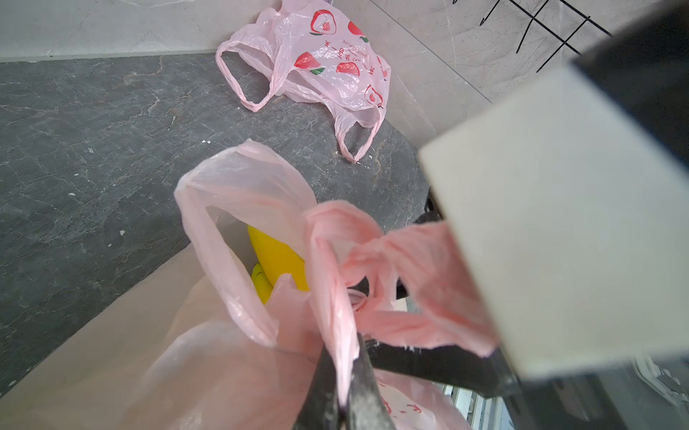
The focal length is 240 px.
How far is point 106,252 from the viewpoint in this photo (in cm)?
25.4

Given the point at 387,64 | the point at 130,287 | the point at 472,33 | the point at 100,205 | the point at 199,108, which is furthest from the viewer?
the point at 387,64

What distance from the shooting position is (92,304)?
228 mm

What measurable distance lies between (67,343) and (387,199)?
0.46 m

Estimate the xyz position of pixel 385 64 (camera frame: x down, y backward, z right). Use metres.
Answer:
(-0.356, -0.649, 0.111)

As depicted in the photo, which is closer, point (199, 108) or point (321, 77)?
point (199, 108)

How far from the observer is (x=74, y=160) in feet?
0.94

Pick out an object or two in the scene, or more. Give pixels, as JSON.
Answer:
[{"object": "twisted handle", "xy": [421, 268]}, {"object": "banana", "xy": [277, 256]}]

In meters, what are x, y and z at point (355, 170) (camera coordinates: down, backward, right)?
(-0.069, -0.504, 0.025)

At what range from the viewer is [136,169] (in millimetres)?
313

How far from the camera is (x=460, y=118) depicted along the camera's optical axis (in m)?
0.64

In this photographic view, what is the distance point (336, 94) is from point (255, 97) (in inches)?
6.97

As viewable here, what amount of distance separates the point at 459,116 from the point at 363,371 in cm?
69.9

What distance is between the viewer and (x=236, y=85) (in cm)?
43.7

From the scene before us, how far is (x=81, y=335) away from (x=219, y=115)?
33.4 centimetres

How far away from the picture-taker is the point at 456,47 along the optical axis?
0.58 m

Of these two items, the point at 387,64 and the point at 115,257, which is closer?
the point at 115,257

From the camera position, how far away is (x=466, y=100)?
616 millimetres
